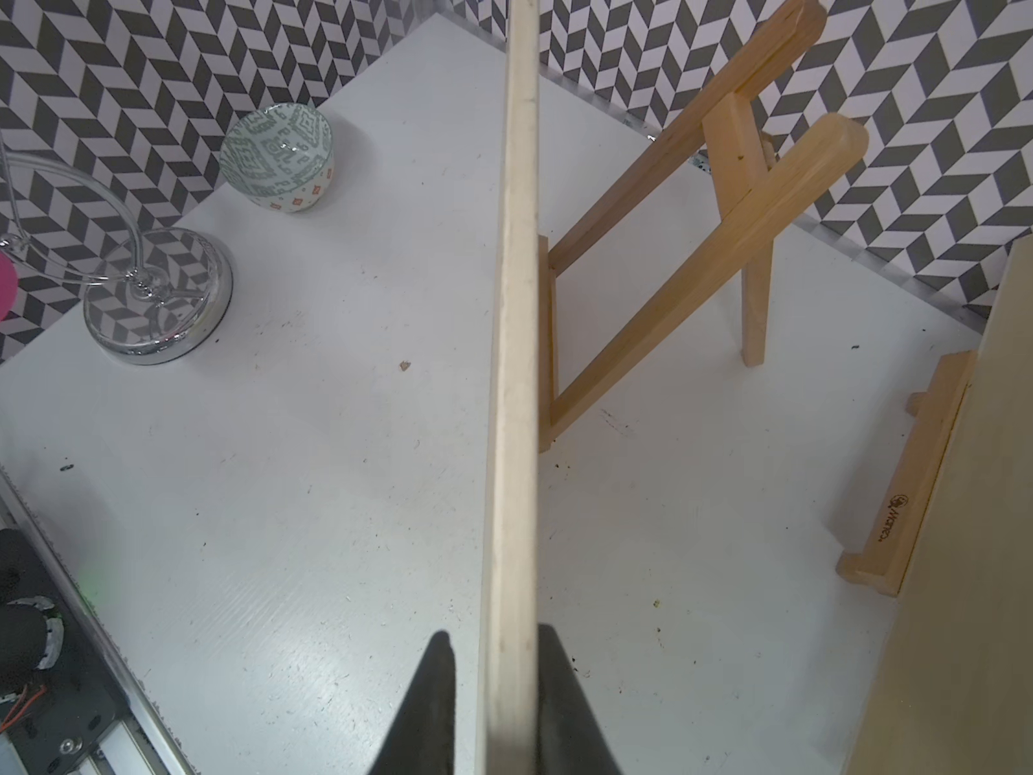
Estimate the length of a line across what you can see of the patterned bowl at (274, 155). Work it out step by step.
Real size ≈ 12.9 cm
Edges: (217, 157), (332, 157)
Size in the image = 332 - 217 = 115 px
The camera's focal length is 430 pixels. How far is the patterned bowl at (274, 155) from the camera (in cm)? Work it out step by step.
Depth = focal length · real size / size in the image = 430 · 12.9 / 115 = 48.2 cm
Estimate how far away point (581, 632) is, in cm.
33.9
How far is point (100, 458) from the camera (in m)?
0.407
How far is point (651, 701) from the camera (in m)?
0.321
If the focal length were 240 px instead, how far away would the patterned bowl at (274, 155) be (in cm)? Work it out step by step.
Depth = focal length · real size / size in the image = 240 · 12.9 / 115 = 26.9 cm
